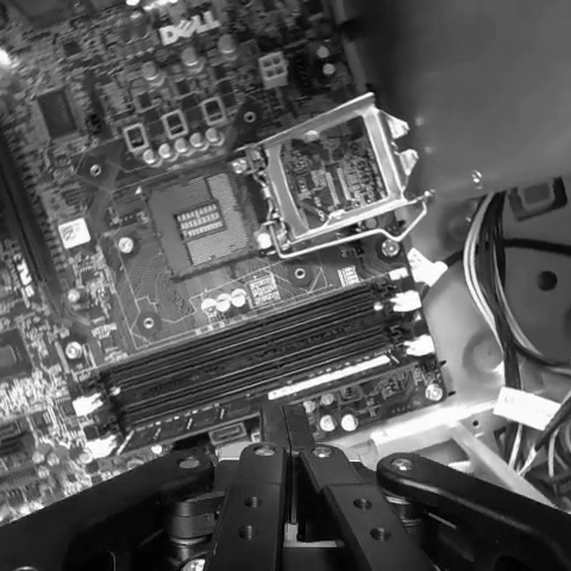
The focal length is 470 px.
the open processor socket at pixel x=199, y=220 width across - 4.0 centimeters
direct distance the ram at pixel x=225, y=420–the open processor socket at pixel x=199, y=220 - 9.0 centimeters
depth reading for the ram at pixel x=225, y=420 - 19.4 centimeters
